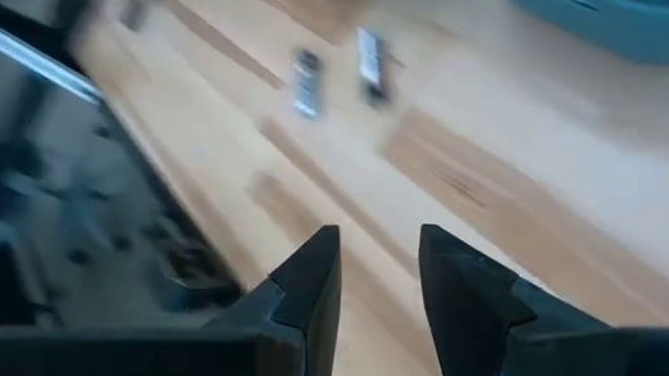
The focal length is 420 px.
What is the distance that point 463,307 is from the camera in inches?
2.96

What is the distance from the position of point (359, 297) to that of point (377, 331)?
0.076 feet

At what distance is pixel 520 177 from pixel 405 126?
7.7 cm

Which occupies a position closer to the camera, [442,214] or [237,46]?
[442,214]

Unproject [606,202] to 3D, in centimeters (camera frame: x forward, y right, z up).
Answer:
(19.9, 13.1, -0.7)

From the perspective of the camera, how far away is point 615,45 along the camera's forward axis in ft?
0.612

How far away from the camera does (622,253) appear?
0.193 meters

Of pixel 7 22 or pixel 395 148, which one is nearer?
pixel 395 148

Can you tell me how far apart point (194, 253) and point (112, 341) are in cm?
29.8

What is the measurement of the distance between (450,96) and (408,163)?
0.156 feet

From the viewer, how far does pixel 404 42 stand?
273 millimetres

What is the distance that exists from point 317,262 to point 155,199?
0.358m

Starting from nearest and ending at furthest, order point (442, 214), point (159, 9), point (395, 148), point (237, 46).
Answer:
point (442, 214), point (395, 148), point (237, 46), point (159, 9)

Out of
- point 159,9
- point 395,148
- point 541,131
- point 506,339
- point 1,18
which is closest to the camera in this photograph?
point 506,339

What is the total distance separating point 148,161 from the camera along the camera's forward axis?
0.417 m

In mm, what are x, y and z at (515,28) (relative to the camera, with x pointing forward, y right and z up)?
(234, 103, 91)

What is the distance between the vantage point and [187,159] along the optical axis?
382 millimetres

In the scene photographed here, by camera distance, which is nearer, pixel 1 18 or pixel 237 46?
pixel 237 46

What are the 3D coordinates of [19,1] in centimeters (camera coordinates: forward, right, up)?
(52.8, -40.8, 24.1)

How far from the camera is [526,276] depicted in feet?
0.703

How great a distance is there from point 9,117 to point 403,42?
60.1cm

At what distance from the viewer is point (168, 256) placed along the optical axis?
0.985 feet

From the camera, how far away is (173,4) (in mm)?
436
